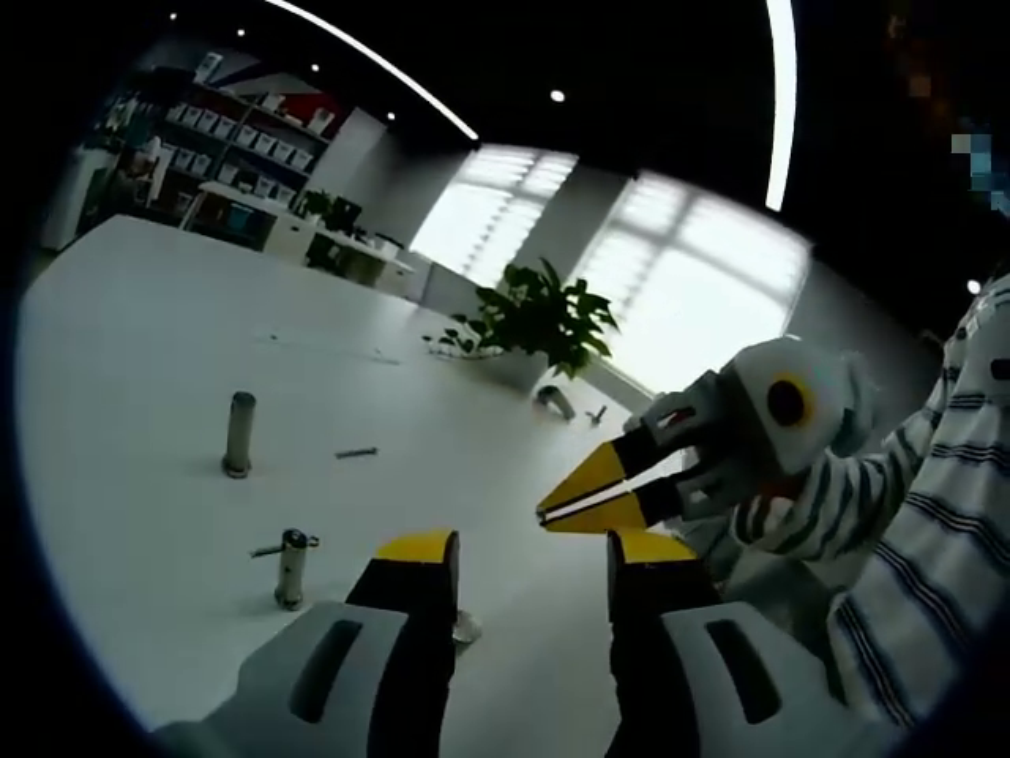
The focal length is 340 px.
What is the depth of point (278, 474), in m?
0.208
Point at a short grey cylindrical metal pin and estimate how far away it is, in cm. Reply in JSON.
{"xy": [243, 422], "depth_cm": 16.6}
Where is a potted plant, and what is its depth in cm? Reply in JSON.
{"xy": [542, 324], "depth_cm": 90.5}
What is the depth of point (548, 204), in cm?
298.7
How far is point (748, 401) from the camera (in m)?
0.153
